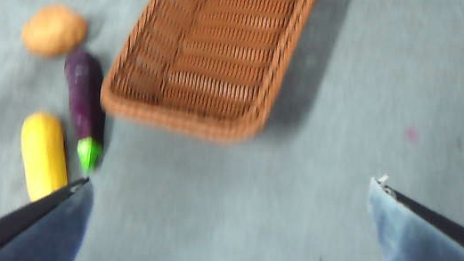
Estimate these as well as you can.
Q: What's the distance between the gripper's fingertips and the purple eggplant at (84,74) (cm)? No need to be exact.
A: 40 centimetres
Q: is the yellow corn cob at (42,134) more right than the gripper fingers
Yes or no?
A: No
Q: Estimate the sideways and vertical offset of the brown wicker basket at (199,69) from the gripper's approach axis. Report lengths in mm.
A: Left: 46 millimetres, then down: 49 millimetres
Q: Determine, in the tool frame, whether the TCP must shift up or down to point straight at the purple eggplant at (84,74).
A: Down
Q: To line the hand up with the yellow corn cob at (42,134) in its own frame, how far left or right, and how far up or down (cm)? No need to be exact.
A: Left: 23 centimetres, then down: 12 centimetres
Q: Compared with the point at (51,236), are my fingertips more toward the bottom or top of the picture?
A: Top
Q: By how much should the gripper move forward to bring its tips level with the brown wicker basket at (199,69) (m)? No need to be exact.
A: 0.33 metres
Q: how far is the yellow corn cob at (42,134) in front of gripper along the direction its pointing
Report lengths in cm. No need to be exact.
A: 31 centimetres
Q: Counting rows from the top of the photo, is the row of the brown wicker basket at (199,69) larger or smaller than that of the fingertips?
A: Smaller
